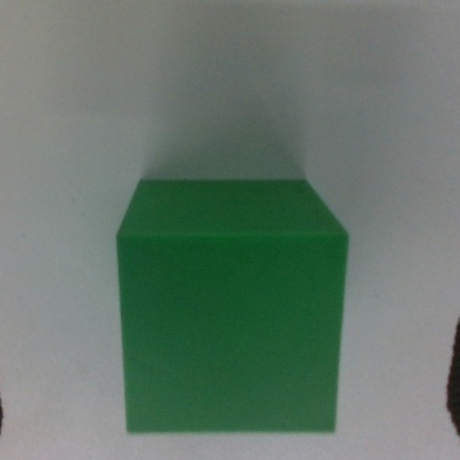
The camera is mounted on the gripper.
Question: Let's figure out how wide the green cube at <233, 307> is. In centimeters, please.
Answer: 5.1 cm

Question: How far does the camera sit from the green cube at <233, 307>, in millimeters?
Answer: 132 mm, roughly.

